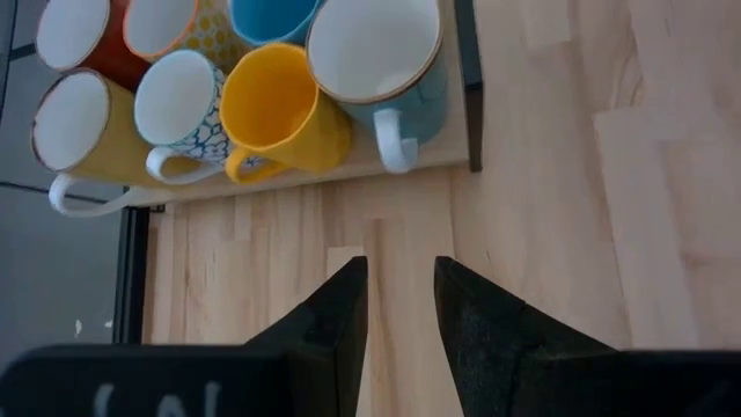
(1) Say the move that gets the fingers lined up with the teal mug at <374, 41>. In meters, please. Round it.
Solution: 0.01 meters left, 0.08 meters up
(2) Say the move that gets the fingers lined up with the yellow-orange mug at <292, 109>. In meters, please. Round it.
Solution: 0.09 meters left, 0.03 meters up
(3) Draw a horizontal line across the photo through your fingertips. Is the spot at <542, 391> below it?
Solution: yes
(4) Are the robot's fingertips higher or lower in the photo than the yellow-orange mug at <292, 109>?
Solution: lower
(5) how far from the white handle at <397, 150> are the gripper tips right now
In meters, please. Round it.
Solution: 0.16 meters
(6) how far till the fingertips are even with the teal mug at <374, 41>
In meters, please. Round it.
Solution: 0.17 meters
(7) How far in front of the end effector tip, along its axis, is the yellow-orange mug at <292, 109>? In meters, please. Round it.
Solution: 0.26 meters
